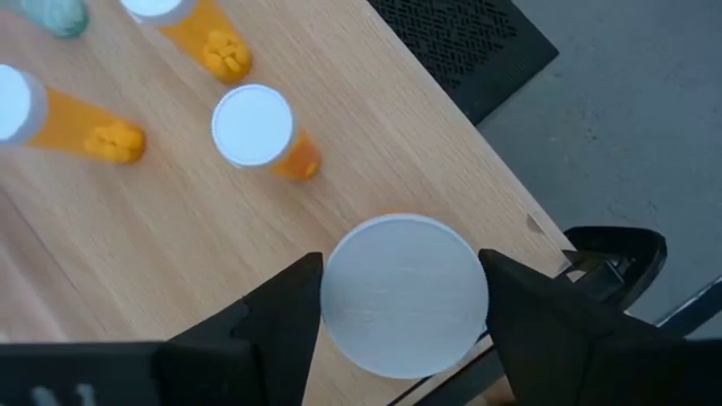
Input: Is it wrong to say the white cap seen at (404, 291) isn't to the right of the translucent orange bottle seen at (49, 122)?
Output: Yes
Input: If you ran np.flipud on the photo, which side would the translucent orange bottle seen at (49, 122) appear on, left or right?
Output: Left
